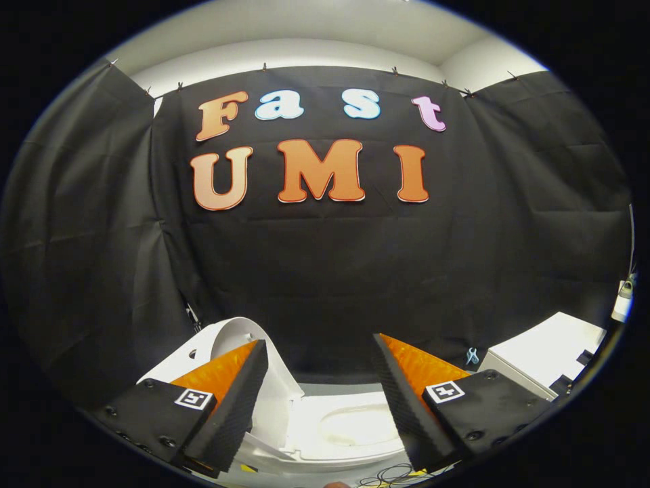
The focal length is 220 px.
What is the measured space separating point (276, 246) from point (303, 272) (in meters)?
0.175

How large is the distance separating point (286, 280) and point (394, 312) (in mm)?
527

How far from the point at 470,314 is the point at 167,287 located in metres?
1.526

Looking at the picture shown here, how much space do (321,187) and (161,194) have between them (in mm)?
792

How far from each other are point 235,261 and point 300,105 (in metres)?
0.920

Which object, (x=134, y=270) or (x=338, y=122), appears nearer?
(x=134, y=270)

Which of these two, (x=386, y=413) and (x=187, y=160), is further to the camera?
(x=187, y=160)

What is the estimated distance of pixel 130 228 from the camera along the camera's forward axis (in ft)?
2.229

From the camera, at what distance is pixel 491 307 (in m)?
0.937

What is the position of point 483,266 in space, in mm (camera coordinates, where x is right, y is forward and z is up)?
(829, 942, -121)

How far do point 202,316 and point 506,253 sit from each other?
167.8cm

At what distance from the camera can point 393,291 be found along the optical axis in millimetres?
955

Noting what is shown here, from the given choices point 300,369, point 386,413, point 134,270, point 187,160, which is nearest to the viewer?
point 386,413

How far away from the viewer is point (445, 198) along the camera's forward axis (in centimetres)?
94.2

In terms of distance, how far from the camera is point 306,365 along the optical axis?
100.8 cm

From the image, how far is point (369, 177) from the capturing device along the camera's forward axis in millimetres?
923

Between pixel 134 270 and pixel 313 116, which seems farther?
pixel 313 116

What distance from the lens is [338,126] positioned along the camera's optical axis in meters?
0.900

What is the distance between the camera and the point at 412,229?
0.945 meters

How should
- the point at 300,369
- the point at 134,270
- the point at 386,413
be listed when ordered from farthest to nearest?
the point at 300,369 → the point at 134,270 → the point at 386,413

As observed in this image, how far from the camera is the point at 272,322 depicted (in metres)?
0.977

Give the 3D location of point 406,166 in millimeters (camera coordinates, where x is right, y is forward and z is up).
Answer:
(381, 929, 417)

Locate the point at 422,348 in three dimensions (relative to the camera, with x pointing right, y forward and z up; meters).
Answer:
(0.528, 0.975, -0.630)
